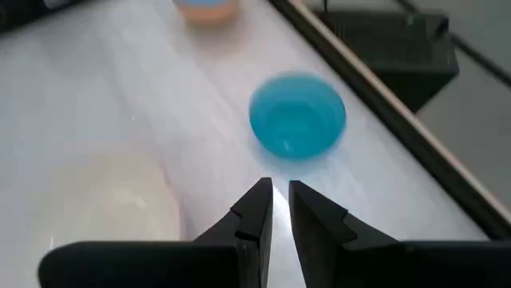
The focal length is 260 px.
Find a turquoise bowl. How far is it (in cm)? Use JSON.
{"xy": [297, 116], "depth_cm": 36.3}
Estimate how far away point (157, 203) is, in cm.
34.2
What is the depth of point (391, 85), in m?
0.728
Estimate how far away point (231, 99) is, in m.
0.414
